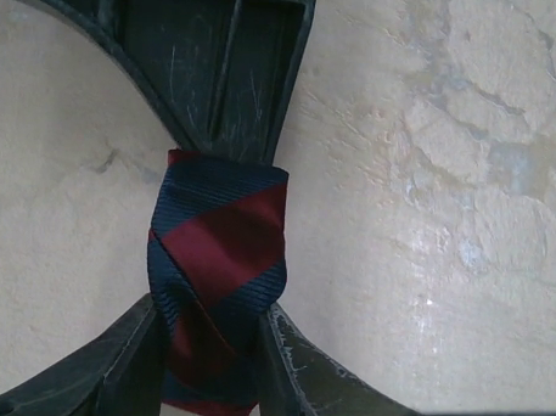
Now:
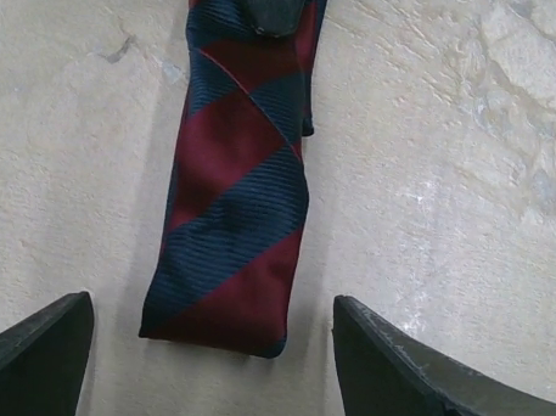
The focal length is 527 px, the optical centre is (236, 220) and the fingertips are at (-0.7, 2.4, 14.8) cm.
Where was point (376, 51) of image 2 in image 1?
[318, 147]
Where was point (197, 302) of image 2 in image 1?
[185, 378]
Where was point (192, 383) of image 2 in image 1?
out of view
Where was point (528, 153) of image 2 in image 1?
[452, 223]
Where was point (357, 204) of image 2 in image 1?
[308, 278]
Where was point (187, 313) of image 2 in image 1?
[180, 387]
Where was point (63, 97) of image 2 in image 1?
[61, 204]
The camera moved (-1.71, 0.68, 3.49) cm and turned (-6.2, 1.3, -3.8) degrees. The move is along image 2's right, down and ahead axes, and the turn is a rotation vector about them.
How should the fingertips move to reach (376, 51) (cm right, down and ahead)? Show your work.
Same point in image 1: (318, 147)
Lens distortion: small
With the camera's turn undone = (318, 147) rotated by (6.2, -1.3, 3.8) degrees = (314, 94)
Shift in x = 314 - 376 = -62 px
Pixels from centre = 314 - 236 = 78 px
Depth = (focal length × move right - pixels from centre × move ahead) / shift = (527 × (-1.71) - 78 × 3.49) / (-62) = (-901.17 - 272.22) / (-62) = -1173.39 / (-62) = 18.9 cm
Right of the camera = (x - centre x) × depth / focal length = (376 - 236) × 18.9 / 527 = 5.0 cm
Down from the camera = (y - centre y) × depth / focal length = (51 - 220) × 18.9 / 527 = -6.1 cm
Offset = (right, down, depth) - fingertips = (5.0, -6.1, 18.9) - (-0.7, 2.4, 14.8) = (5.7, -8.5, 4.1) cm
Between the fingers? no
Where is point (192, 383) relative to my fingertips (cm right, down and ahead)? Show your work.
Same point in image 1: out of view, so can't triangulate
Depth ≈ 15.7 cm
Right of the camera = (x - centre x) × depth / focal length = (192 - 236) × 15.7 / 527 = -1.3 cm
Down from the camera = (y - centre y) × depth / focal length = (383 - 220) × 15.7 / 527 = 4.9 cm
Offset = (right, down, depth) - fingertips = (-1.3, 4.9, 15.7) - (-0.7, 2.4, 14.8) = (-0.6, 2.5, 0.9) cm
Between the fingers? no
